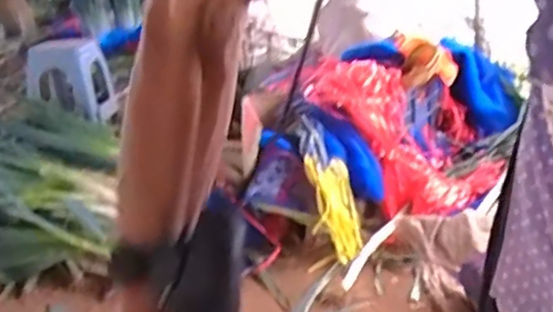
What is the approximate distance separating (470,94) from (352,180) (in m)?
0.661

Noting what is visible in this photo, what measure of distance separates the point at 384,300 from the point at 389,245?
225 millimetres

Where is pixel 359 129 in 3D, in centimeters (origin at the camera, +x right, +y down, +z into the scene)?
(23.1, -7.3, 170.3)

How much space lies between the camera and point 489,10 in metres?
2.124

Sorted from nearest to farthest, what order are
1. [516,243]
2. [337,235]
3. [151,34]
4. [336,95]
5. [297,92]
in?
[151,34], [516,243], [337,235], [336,95], [297,92]

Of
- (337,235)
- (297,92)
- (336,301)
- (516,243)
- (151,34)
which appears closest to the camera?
(151,34)

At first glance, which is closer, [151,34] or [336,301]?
[151,34]

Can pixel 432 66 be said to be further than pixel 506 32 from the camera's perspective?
No

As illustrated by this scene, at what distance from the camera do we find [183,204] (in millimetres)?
348

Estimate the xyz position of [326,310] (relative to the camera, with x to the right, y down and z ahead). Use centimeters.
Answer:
(11.2, 35.0, 139.1)

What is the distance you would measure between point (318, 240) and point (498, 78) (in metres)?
0.918

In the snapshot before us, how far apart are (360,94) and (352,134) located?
0.412 ft

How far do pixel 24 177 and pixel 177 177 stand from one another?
1.529m

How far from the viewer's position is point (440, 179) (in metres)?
1.773

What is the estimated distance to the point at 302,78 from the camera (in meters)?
1.999

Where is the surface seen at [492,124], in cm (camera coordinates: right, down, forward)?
(71.5, -10.5, 202.9)

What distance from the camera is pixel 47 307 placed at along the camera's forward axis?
4.948ft

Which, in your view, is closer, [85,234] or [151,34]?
[151,34]

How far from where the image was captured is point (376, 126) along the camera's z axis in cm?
171.1

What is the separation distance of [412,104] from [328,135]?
1.229ft

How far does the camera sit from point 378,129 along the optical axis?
1715 mm

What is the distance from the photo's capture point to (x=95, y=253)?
1621 mm

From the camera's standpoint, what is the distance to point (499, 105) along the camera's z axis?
2072mm
